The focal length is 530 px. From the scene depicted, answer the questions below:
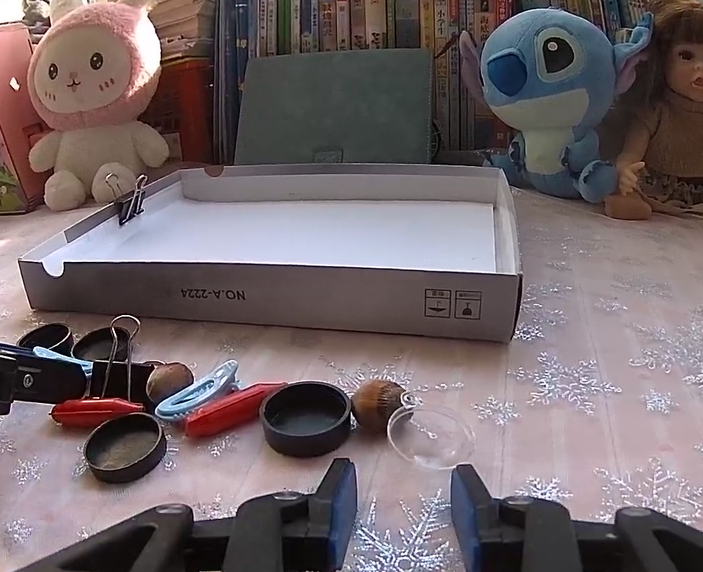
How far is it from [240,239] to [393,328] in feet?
0.579

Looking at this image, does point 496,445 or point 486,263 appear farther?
point 486,263

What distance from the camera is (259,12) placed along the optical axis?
584mm

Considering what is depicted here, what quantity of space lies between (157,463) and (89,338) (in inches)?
4.07

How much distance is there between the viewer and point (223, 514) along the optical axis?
161 mm

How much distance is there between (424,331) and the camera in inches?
9.98

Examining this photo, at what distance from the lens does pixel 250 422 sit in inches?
8.00

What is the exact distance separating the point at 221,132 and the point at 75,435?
20.44 inches

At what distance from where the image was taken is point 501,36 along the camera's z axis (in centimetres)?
45.4

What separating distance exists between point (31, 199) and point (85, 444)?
510 mm

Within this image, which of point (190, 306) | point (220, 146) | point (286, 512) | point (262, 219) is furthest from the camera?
point (220, 146)

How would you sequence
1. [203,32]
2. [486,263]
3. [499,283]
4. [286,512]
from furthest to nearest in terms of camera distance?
[203,32], [486,263], [499,283], [286,512]

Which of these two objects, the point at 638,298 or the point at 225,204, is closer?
the point at 638,298

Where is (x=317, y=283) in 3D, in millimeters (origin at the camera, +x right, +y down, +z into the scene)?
(-16, -2, 255)

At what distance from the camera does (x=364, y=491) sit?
170mm

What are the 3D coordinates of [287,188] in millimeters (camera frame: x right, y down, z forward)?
(-58, -88, 476)

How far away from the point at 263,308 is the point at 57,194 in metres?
0.398

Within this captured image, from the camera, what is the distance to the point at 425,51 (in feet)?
1.811

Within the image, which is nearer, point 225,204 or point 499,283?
point 499,283

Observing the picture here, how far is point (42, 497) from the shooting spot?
16.6 centimetres

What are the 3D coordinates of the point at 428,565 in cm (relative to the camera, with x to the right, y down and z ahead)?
(2.1, 8.1, 14.1)

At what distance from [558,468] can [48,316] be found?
299mm

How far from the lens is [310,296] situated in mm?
258
